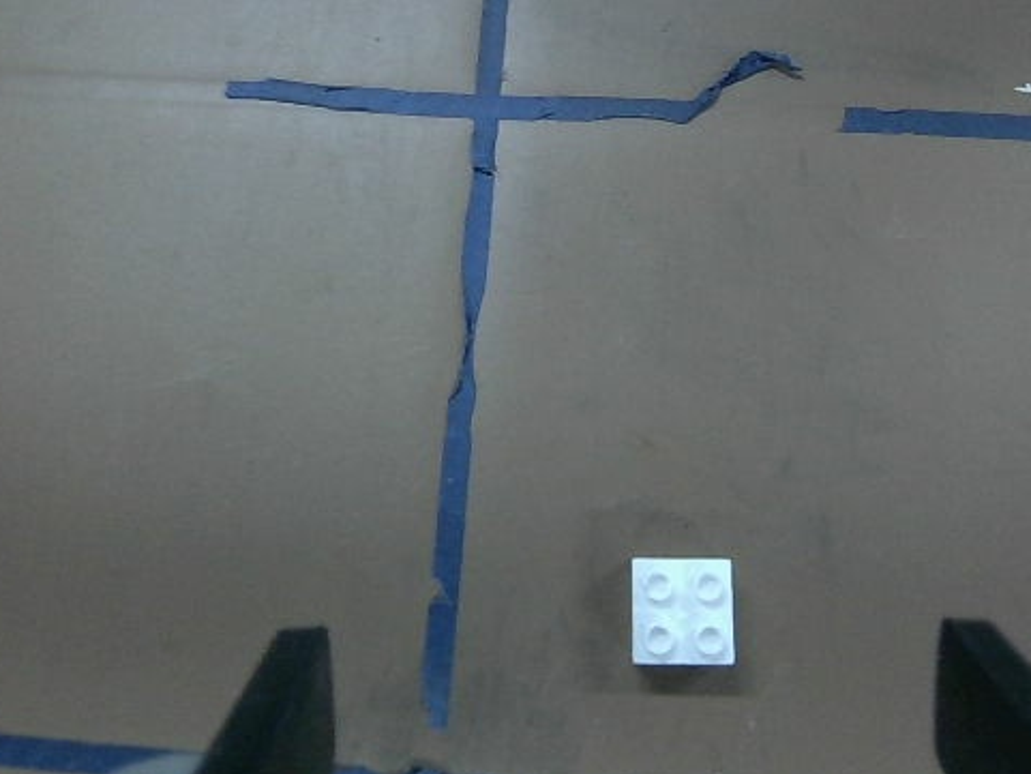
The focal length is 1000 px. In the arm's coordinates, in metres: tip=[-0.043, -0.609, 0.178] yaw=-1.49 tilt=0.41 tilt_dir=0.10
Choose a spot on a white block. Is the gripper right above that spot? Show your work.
White block: at (682, 594)
Spot straight below the gripper: (600, 624)
Gap right in the picture ≈ 0.026 m
Gap up in the picture ≈ 0.009 m
Picture right, in the arm's axes = (cos(yaw), sin(yaw)) = (cos(-1.49), sin(-1.49)) = (0.081, -0.997)
Picture up, in the arm's axes = (-sin(yaw), cos(yaw)) = (0.997, 0.081)
Move = gap right × picture right + gap up × picture up = 0.026 × (0.081, -0.997) + 0.009 × (0.997, 0.081) = (0.011, -0.025) m
Goal = tip + move = (-0.043, -0.609) + (0.011, -0.025) = (-0.032, -0.634) m
Distance to move = √(0.011² + (-0.025)²) = 0.027 m
Lined up (within 0.02 m)? 0.027 ≥ 0.02, so no
